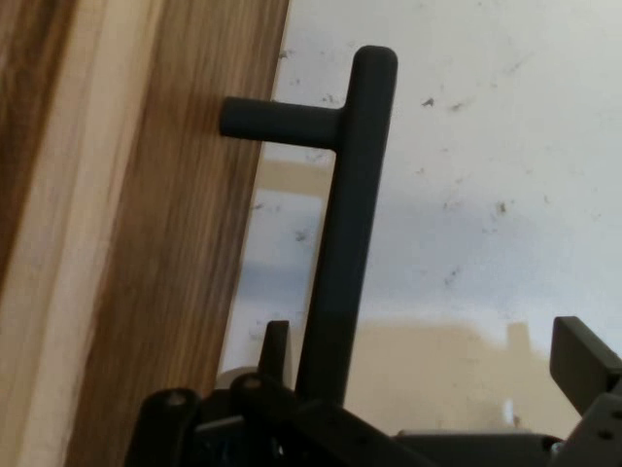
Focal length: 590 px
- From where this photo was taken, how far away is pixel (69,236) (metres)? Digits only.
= 0.145
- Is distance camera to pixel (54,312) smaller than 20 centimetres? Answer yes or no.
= yes
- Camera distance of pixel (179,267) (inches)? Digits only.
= 7.8
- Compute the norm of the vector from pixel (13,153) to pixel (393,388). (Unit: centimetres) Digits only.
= 16.7
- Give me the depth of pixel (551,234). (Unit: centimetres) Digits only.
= 24.0
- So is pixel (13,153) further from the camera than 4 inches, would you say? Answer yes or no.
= yes
